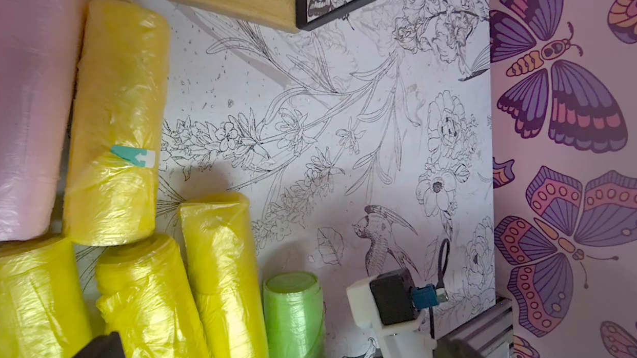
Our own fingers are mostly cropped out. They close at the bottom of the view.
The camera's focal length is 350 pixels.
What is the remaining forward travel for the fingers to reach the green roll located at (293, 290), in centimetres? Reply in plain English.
For the fingertips to be even with the green roll located at (293, 290), the arm must advance 14.5 centimetres.
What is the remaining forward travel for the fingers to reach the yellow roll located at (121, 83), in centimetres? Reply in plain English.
For the fingertips to be even with the yellow roll located at (121, 83), the arm must advance 13.6 centimetres.
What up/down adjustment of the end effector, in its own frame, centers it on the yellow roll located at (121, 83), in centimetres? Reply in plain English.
The gripper's vertical error to the yellow roll located at (121, 83), expressed in its own frame, is 3.6 centimetres up.
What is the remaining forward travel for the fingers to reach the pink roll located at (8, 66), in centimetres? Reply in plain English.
For the fingertips to be even with the pink roll located at (8, 66), the arm must advance 11.3 centimetres.
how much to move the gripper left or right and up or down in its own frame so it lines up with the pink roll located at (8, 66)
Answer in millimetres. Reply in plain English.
In the gripper's frame, pointing the fingers straight at the pink roll located at (8, 66) calls for a shift of 137 millimetres left and 50 millimetres up.
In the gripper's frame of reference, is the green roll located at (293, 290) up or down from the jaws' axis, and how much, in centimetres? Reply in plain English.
In gripper coordinates, the vertical correction needed to align with the green roll located at (293, 290) is 12.8 centimetres down.
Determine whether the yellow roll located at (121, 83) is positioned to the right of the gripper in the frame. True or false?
false
